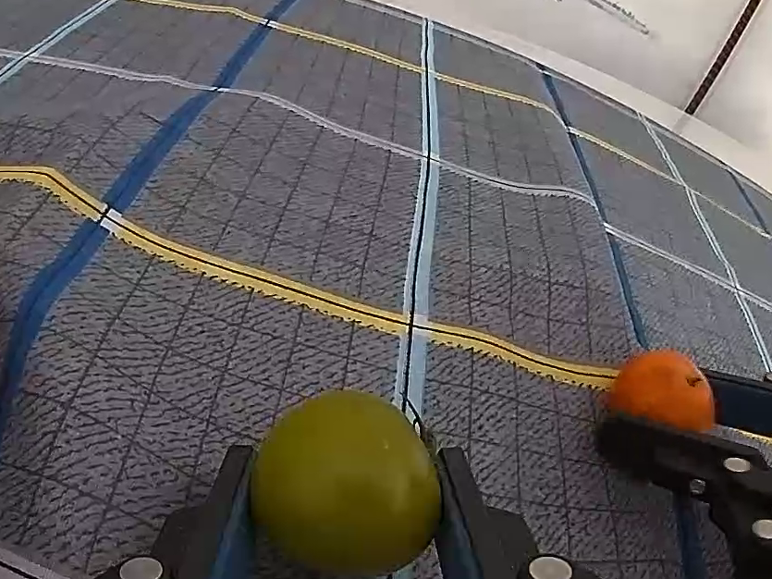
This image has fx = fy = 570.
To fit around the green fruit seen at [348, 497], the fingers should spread 3 cm.
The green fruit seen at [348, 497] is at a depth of 10 cm.
